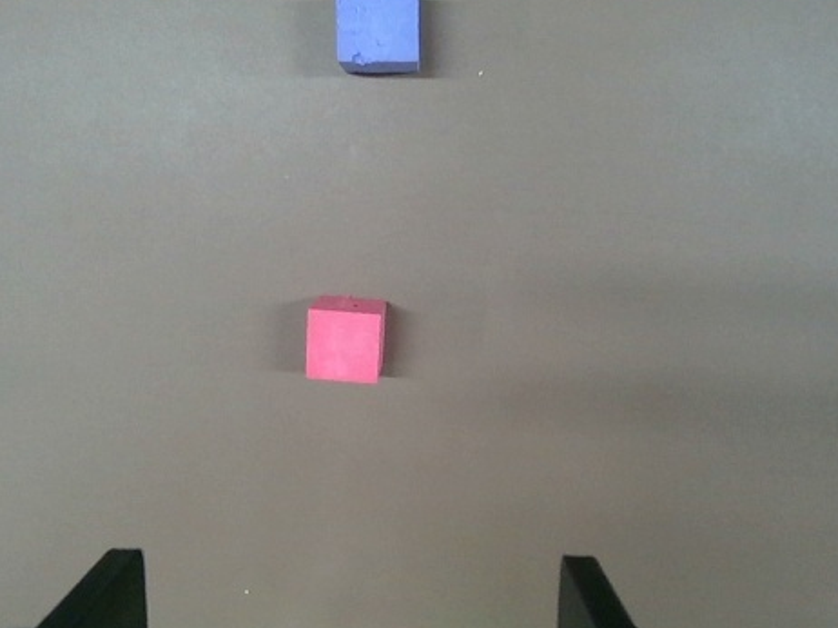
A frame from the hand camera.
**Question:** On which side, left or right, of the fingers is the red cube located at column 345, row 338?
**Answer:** Left.

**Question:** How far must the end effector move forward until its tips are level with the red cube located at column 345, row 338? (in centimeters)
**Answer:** 41.3 cm.

